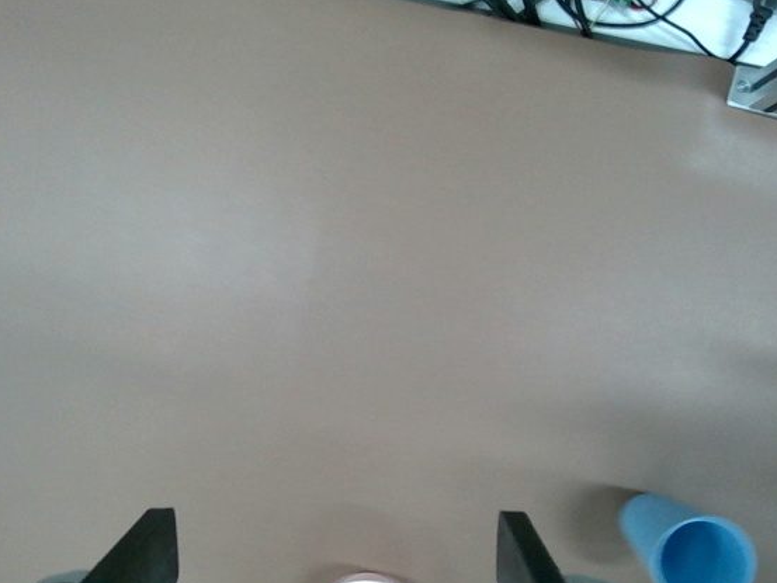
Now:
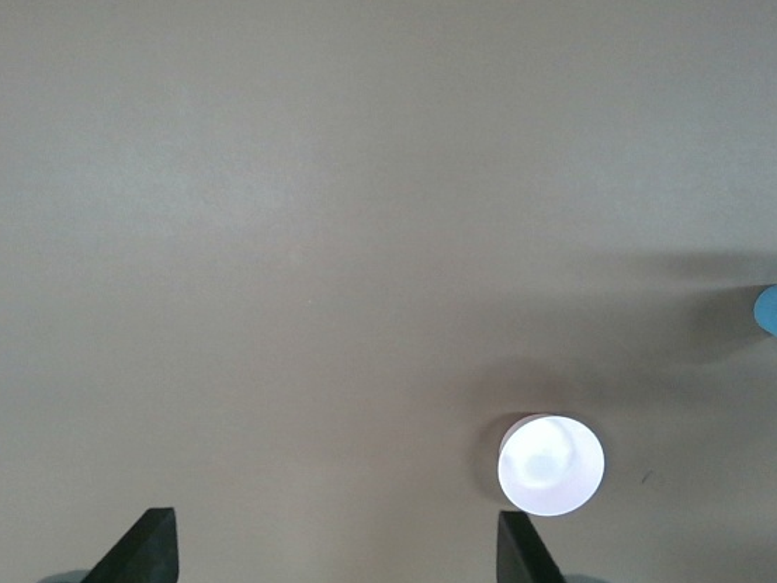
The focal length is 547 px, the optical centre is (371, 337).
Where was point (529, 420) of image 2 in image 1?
[359, 578]
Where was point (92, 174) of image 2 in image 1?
out of view
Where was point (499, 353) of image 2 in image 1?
[346, 497]
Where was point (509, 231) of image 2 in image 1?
[380, 374]
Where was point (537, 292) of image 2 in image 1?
[397, 444]
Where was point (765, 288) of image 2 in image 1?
[637, 494]
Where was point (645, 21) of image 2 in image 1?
[552, 202]
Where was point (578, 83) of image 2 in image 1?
[476, 245]
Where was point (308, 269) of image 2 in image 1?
[173, 363]
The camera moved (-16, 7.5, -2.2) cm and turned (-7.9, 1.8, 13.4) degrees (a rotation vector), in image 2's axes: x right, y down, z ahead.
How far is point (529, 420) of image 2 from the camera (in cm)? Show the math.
Same point in image 1: (359, 578)
Lens distortion: small
With the camera's turn undone = (359, 578) rotated by (7.9, -1.8, -13.4) degrees = (388, 492)
Disparity in x = 388 - 529 = -141 px
Pixels from centre = 388 - 371 = 17 px
Depth = (focal length * move right - pixels from centre * move ahead) / disparity = (547 * (-16) - 17 * (-2.2)) / (-141) = (-8752 - (-37.4)) / (-141) = -8714.6 / (-141) = 61.8 cm
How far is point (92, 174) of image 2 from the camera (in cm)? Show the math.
Same point in image 1: out of view, so can't triangulate
Depth by eye: about 58.8 cm
